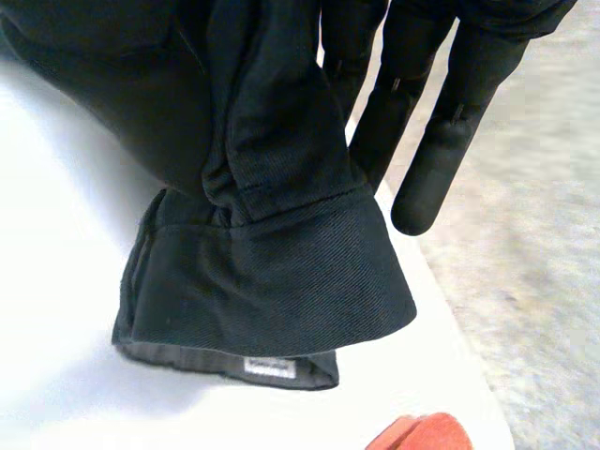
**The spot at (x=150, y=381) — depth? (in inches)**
Close to 11.1 inches.

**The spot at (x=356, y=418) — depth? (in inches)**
Close to 15.7 inches.

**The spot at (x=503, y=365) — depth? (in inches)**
Close to 24.1 inches.

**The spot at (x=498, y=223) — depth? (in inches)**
Close to 23.5 inches.

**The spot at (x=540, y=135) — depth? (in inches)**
Close to 21.6 inches.

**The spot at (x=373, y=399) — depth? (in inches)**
Close to 16.9 inches.

